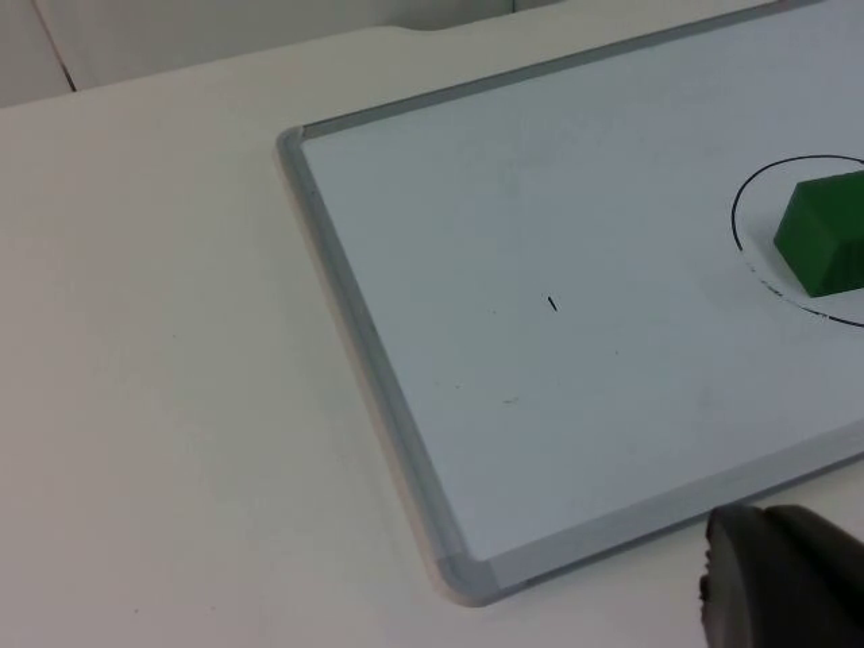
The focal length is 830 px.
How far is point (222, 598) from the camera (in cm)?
40.3
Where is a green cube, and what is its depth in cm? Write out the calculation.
Pixel: (820, 235)
Edges: (819, 180), (819, 296)
Span in pixels = 296 - 180 = 116 px
Real span ≈ 6.9 cm
Distance = focal length · real span / span in pixels = 830 · 6.9 / 116 = 49.4 cm
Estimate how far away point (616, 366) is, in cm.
47.9
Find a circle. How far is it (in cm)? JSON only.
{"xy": [763, 196], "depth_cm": 56.4}
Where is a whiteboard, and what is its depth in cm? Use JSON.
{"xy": [601, 361], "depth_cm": 48.2}
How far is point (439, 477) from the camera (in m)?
0.44
